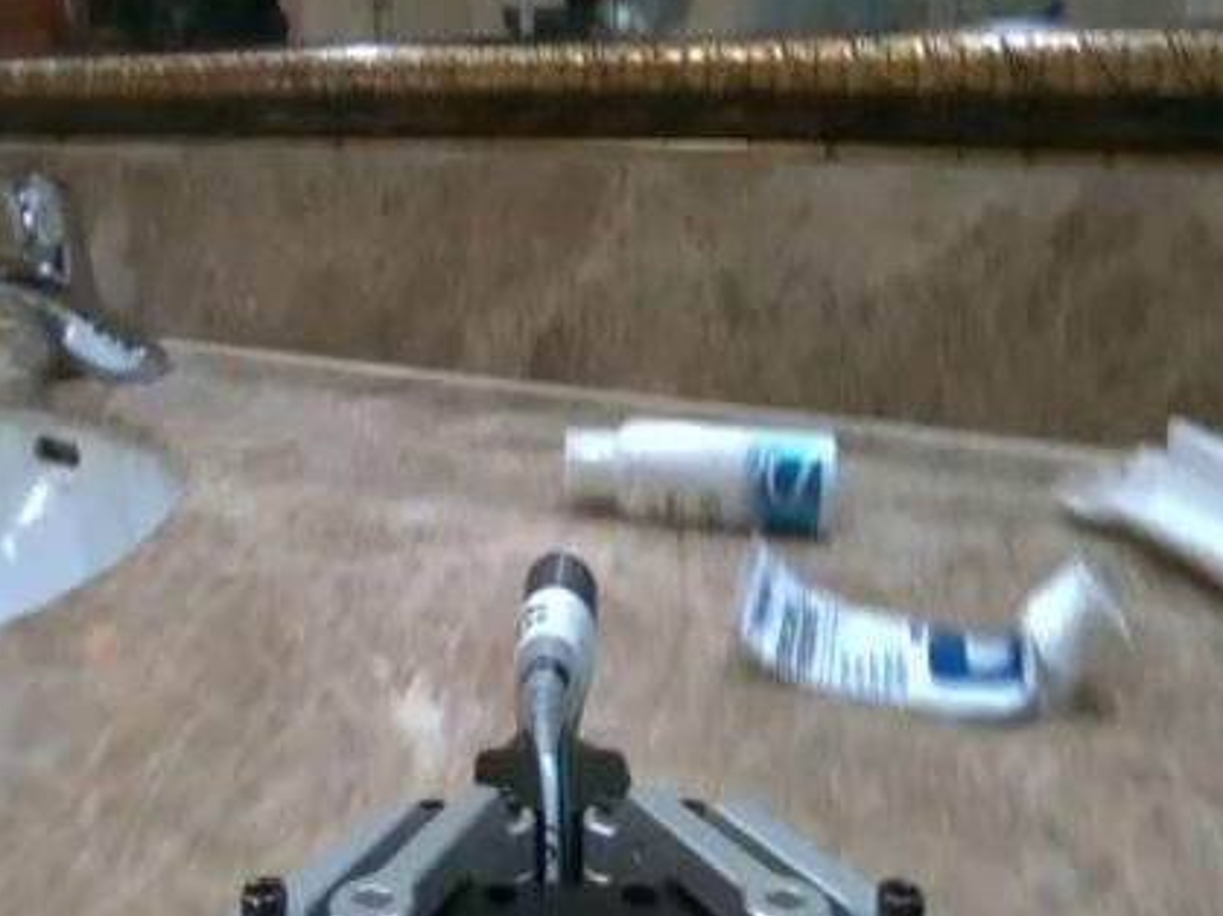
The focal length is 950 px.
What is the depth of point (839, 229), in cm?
58.1
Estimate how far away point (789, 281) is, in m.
0.599
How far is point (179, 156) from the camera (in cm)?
77.1
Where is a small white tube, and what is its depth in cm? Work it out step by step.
Pixel: (675, 471)
Opposite edges: (563, 462), (834, 485)
Size in the image = sqrt((834 - 563)^2 + (485 - 462)^2) = 272 px
Actual size: about 13.7 cm
Depth = focal length * actual size / size in the image = 950 * 13.7 / 272 = 47.8 cm
